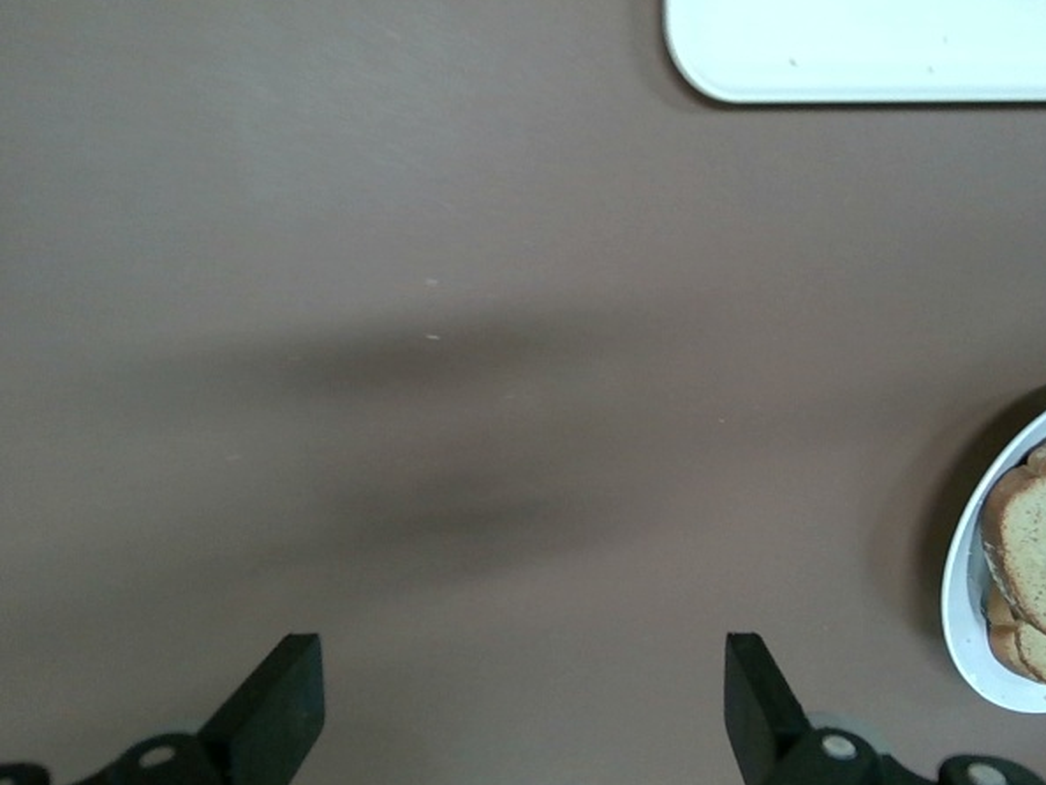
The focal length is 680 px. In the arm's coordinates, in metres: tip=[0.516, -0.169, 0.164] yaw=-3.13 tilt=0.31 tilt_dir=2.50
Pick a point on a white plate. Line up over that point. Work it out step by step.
White plate: pixel (1004, 689)
Going straight down, the gripper lands at: (457, 429)
Gap right in the image ≈ 0.328 m
Gap up in the image ≈ -0.198 m
Image right, in the arm's axes = (cos(yaw), sin(yaw)) = (cos(-3.13), sin(-3.13)) = (-1.000, -0.012)
Image up, in the arm's axes = (-sin(yaw), cos(yaw)) = (0.012, -1.000)
Move = gap right × image right + gap up × image up = 0.328 × (-1.000, -0.012) + (-0.198) × (0.012, -1.000) = (-0.330, 0.194) m
Goal = tip + move = (0.516, -0.169) + (-0.330, 0.194) = (0.186, 0.025) m
Length of the move = √((-0.330)² + 0.194²) = 0.383 m
Lined up to begin with (within 0.02 m)? 0.383 ≥ 0.02, so no
